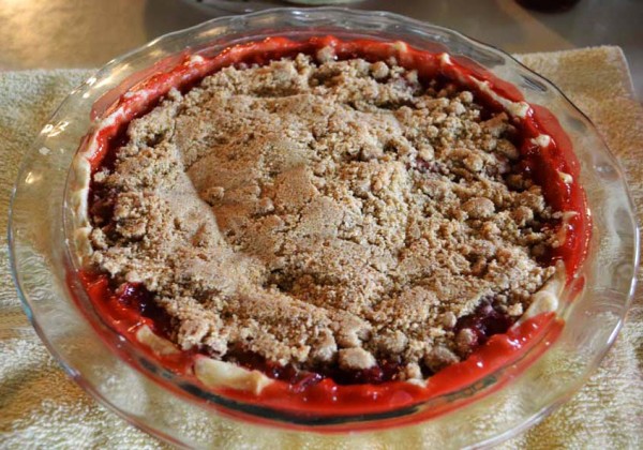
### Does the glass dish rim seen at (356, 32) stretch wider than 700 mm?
no

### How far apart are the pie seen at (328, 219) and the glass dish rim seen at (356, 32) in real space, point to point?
128 mm

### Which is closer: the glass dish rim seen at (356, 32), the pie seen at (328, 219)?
the pie

